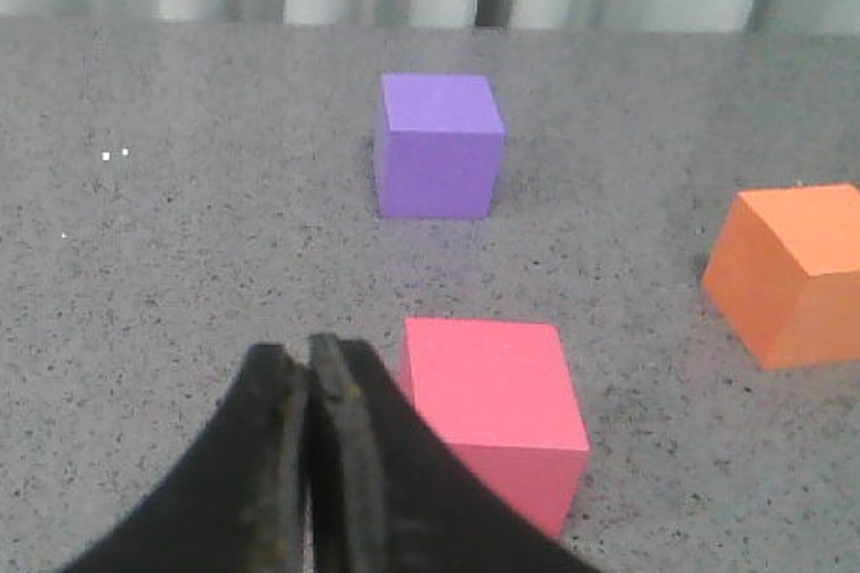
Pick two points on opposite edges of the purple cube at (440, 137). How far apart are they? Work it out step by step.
Real span ≈ 8.1 cm
Edge pixels: (440, 74), (440, 217)
Apparent span = 217 - 74 = 143 px
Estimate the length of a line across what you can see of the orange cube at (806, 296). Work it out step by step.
Real span ≈ 8.2 cm
Edge pixels: (800, 187), (811, 362)
Apparent span = √((811 - 800)² + (362 - 187)²) = 175 px
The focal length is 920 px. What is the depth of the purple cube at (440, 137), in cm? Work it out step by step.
Depth = focal length × real span / apparent span = 920 × 8.1 / 143 = 52.1 cm
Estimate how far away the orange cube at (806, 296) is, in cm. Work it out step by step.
Depth = focal length × real span / apparent span = 920 × 8.2 / 175 = 43.1 cm
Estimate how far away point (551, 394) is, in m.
0.340
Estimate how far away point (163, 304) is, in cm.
45.5
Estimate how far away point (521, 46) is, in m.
0.682
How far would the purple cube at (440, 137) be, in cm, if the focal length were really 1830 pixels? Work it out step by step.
Depth = focal length × real span / apparent span = 1830 × 8.1 / 143 = 103.7 cm
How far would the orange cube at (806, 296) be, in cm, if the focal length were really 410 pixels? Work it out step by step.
Depth = focal length × real span / apparent span = 410 × 8.2 / 175 = 19.2 cm
